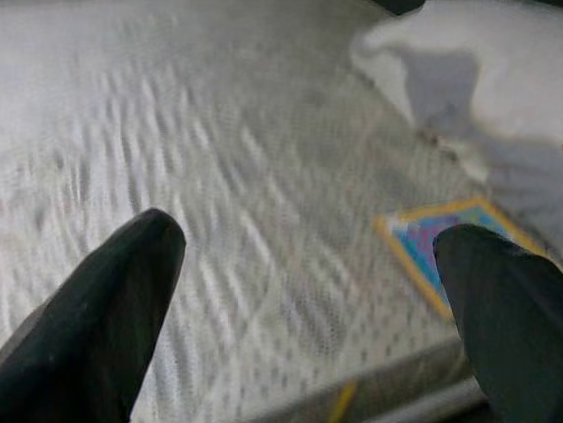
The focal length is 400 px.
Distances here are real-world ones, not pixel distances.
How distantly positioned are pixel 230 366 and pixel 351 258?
200 millimetres

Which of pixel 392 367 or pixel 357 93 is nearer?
pixel 392 367

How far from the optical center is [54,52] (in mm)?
935

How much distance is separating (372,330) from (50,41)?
1.022 m

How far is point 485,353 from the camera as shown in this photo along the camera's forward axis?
83 mm

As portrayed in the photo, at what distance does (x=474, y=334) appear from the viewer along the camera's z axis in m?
0.088

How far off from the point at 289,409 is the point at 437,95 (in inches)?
20.87

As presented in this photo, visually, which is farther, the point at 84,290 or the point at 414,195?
the point at 414,195

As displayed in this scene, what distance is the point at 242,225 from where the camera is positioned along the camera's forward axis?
1.784ft

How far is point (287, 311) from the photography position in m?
0.450

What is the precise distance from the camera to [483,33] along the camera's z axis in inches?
25.07

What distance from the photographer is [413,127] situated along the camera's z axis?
734mm

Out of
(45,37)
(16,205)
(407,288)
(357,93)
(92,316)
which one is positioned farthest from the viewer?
(45,37)

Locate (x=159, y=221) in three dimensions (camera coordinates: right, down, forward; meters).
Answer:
(-0.028, 0.002, 0.093)

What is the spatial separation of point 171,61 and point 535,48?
71.3cm

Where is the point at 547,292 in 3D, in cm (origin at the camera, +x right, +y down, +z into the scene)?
(4.5, 1.4, 6.8)

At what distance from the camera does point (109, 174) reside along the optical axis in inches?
24.24
